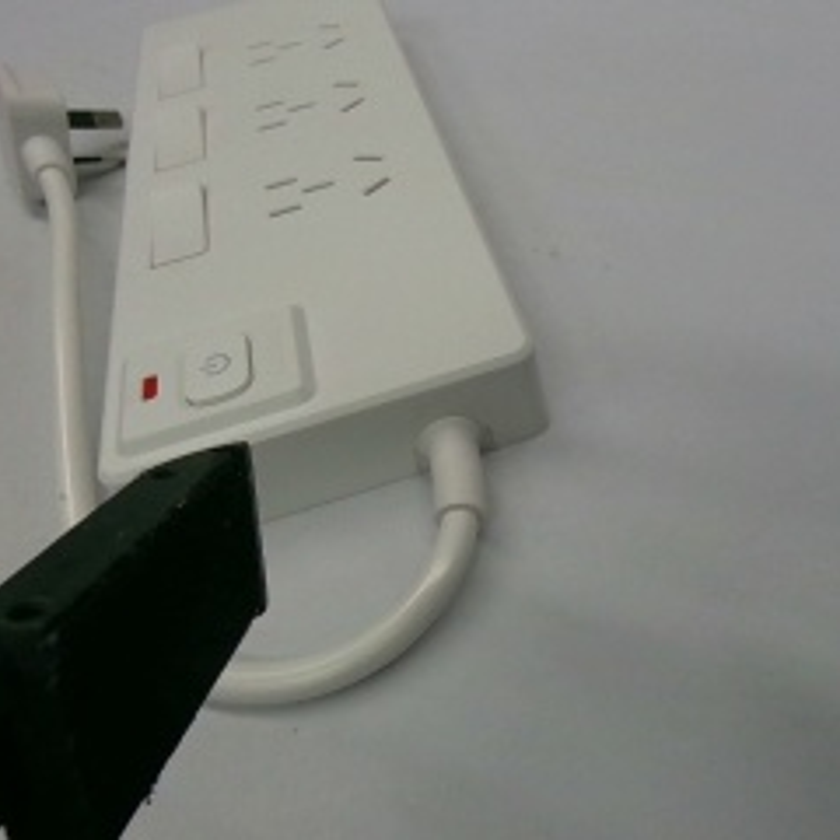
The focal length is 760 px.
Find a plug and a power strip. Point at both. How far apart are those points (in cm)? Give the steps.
Plug: pixel (36, 124), depth ≈ 22.6 cm
Power strip: pixel (320, 327), depth ≈ 15.6 cm
Offset across the image ≈ 12.6 cm
Depth offset = 22.6 − 15.6 = 7.0 cm
Total distance = √(offset across the image² + depth offset²) = √(12.6² + 7.0²) = 14.4 cm
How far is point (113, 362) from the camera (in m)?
0.157
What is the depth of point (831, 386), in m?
0.162
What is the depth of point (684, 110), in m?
0.238
